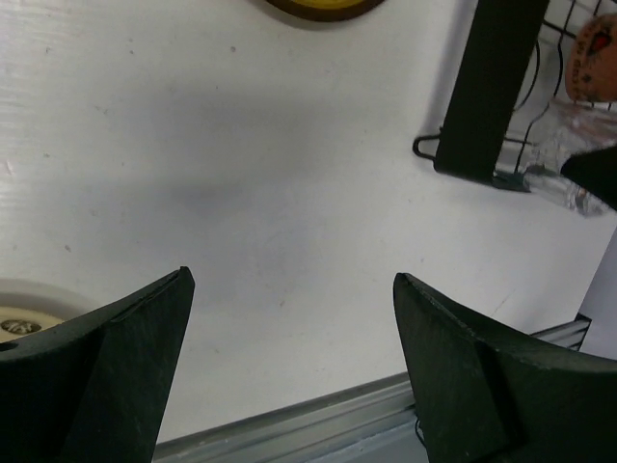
1. Which way, left or right, should you tell someone standing in front of the camera and facing it to turn so the dish rack at pixel (x=485, y=139) is straight ahead?
left
2. Which way should a virtual pan shift the view, left or right, so that the dish rack at pixel (x=485, y=139) drifts toward the centre?
right
